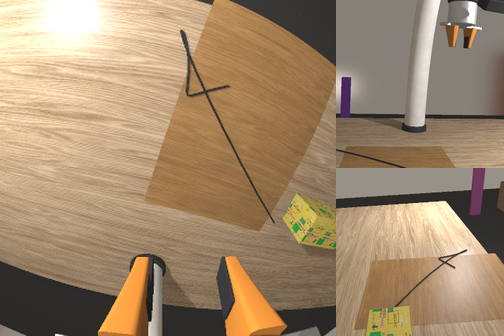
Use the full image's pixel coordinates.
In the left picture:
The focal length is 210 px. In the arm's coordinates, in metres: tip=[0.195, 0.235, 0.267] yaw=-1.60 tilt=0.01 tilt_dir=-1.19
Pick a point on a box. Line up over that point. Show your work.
Box: pixel (315, 223)
Going straight down, the gripper lands at: (172, 133)
Gap right in the picture ≈ 0.280 m
Gap up in the picture ≈ -0.129 m
Picture right, in the arm's axes = (cos(yaw), sin(yaw)) = (cos(-1.60), sin(-1.60)) = (-0.029, -1.000)
Picture up, in the arm's axes = (-sin(yaw), cos(yaw)) = (1.000, -0.029)
Move = gap right × picture right + gap up × picture up = 0.280 × (-0.029, -1.000) + (-0.129) × (1.000, -0.029) = (-0.137, -0.276) m
Goal = tip + move = (0.195, 0.235) + (-0.137, -0.276) = (0.058, -0.041) m
Distance to move = √((-0.137)² + (-0.276)²) = 0.308 m
Lined up before the move (within 0.02 m)? 0.308 ≥ 0.02, so no
